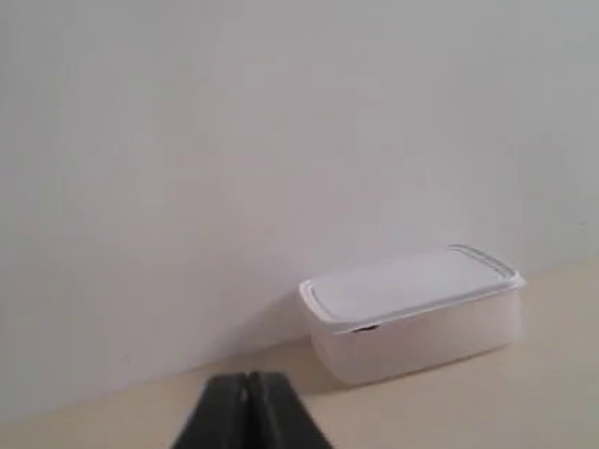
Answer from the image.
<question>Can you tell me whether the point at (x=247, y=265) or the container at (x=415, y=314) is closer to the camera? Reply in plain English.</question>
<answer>The container at (x=415, y=314), by the look of it.</answer>
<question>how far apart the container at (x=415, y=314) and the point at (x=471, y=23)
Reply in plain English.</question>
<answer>Estimated: 28.7 cm.</answer>
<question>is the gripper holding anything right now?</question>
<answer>No, nothing is visible in the gripper.</answer>
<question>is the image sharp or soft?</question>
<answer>It's soft, with blurry edges and little fine detail.</answer>
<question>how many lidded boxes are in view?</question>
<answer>There is one lidded box in view.</answer>
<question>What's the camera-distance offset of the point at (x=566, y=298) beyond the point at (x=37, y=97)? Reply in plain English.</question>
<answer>Looks like 13.1 cm.</answer>
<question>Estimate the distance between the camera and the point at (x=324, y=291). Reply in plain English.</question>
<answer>Approximately 67.7 cm.</answer>
